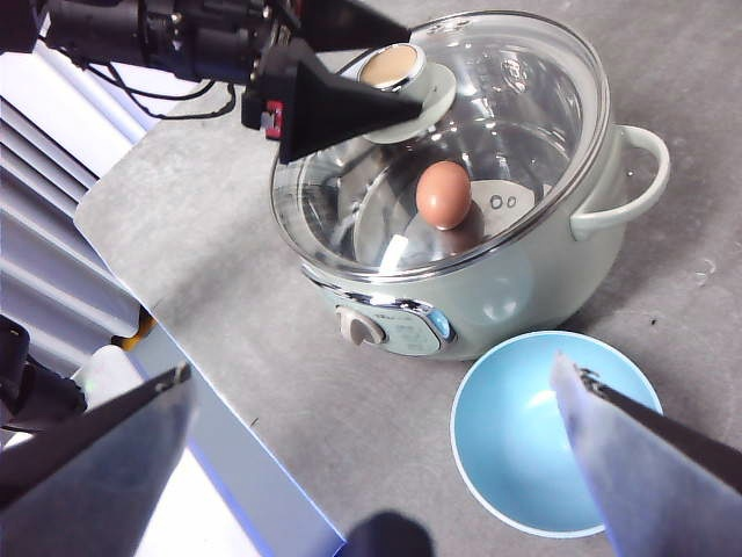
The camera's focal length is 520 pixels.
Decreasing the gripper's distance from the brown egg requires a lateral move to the right.
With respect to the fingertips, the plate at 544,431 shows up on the right side of the frame.
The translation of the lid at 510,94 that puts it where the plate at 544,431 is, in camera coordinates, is 1.1 cm to the right, 23.8 cm down and 4.4 cm back.
